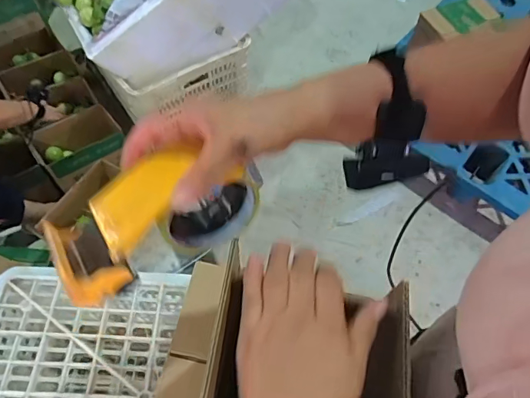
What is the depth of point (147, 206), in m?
0.321
